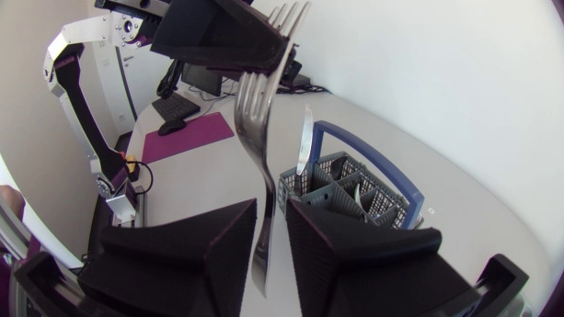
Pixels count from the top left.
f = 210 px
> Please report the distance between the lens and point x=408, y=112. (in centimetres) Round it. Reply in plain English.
The range from the camera to point x=408, y=112 is 67 centimetres.
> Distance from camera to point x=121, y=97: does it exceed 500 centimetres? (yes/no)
No
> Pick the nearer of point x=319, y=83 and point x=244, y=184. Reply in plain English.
Between point x=319, y=83 and point x=244, y=184, the one that comes first in depth is point x=244, y=184.
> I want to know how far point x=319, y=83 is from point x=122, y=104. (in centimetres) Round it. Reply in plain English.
The distance from point x=319, y=83 to point x=122, y=104 is 252 centimetres.
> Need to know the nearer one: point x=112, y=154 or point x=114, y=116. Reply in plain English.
Depth-wise, of point x=112, y=154 and point x=114, y=116, the nearer is point x=112, y=154.
